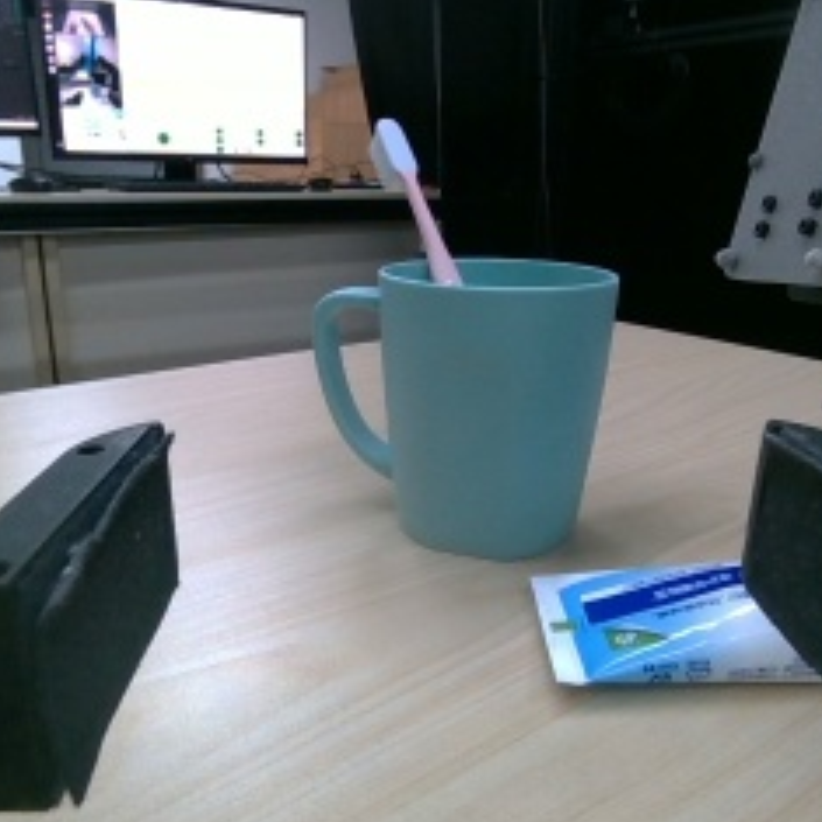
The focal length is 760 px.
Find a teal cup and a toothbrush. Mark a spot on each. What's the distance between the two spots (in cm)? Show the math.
Teal cup: at (494, 341), depth ≈ 24.6 cm
Toothbrush: at (393, 155), depth ≈ 32.1 cm
Offset across the image ≈ 9.2 cm
Depth offset = 32.1 − 24.6 = 7.5 cm
Total distance = √(offset across the image² + depth offset²) = √(9.2² + 7.5²) = 11.9 cm
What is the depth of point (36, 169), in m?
1.629
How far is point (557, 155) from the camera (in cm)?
151.9
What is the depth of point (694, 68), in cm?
134.7
